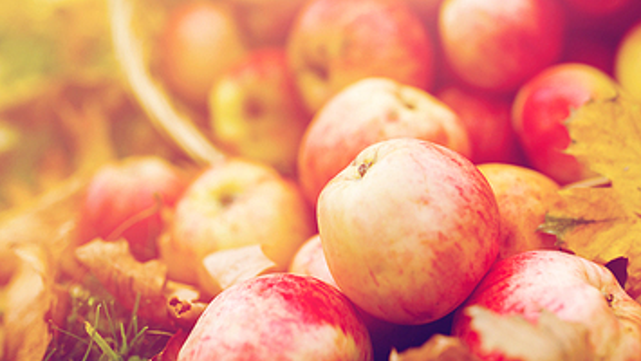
sensor-to-red apple at <408, 230> distance - 22.6 centimetres.
the ripe red apple at <569, 304> observed depth - 21.9 centimetres.
the dry brown leaf at <29, 311> distance from the ripe red apple at <569, 304> - 24.5 centimetres.
